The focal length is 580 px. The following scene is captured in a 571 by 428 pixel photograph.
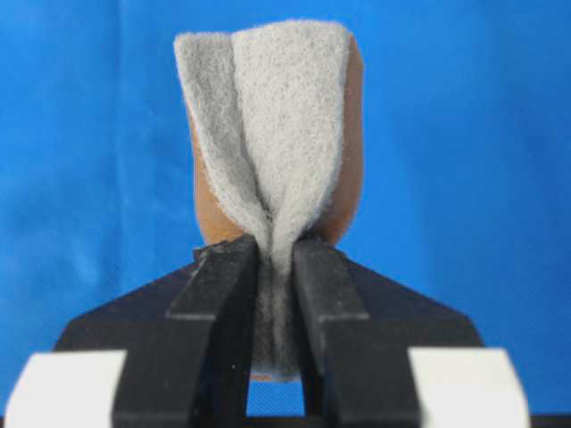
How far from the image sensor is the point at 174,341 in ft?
0.246

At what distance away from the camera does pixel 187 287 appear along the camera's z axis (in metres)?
0.097

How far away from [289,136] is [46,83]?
10.15 inches

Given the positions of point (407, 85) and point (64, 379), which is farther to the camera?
point (407, 85)

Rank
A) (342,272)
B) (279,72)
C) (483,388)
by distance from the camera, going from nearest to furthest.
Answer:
(483,388) < (342,272) < (279,72)

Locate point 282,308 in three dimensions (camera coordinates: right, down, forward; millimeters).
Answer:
(0, 22, 147)

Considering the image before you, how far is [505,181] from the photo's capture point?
1.012ft

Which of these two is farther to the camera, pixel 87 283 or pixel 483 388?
pixel 87 283

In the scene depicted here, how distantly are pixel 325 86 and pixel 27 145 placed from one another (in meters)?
0.247

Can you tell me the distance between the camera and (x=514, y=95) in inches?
12.94

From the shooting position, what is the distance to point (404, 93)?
1.101 ft

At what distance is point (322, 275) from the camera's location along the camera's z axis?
0.103m

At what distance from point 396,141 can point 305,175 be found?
18.4 centimetres

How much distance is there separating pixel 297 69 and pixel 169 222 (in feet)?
0.574

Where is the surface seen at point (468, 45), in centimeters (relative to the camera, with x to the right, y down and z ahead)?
(11.1, -10.6, 34.5)

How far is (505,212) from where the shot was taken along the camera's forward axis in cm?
30.1

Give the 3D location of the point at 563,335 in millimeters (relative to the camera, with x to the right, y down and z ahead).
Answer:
(133, 54, 274)

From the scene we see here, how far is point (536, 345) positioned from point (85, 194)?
0.812 feet

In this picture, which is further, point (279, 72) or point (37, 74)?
point (37, 74)

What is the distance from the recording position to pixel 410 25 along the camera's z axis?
0.354m

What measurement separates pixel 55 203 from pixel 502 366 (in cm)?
29.9

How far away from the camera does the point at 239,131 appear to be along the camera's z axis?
0.160m

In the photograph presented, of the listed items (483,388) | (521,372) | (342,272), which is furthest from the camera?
(521,372)
